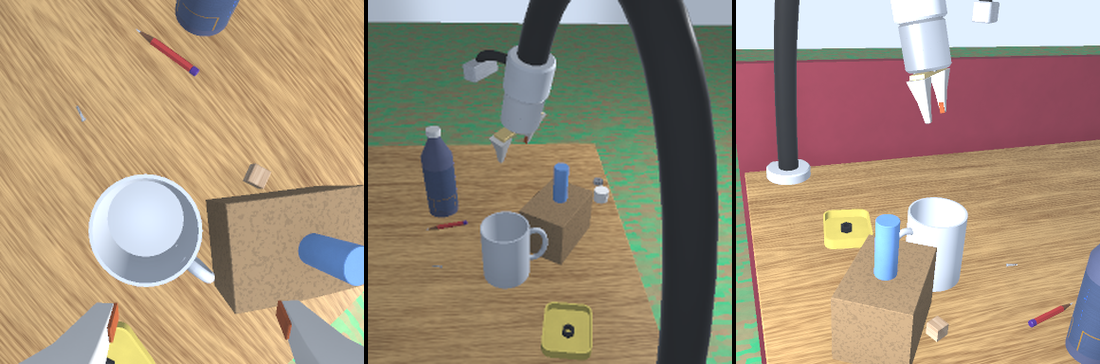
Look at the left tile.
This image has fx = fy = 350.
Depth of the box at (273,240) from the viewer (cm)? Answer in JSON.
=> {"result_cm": 29.2}
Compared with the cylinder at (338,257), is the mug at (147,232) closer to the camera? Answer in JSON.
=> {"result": false}
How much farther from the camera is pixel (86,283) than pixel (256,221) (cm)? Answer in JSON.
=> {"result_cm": 8.0}
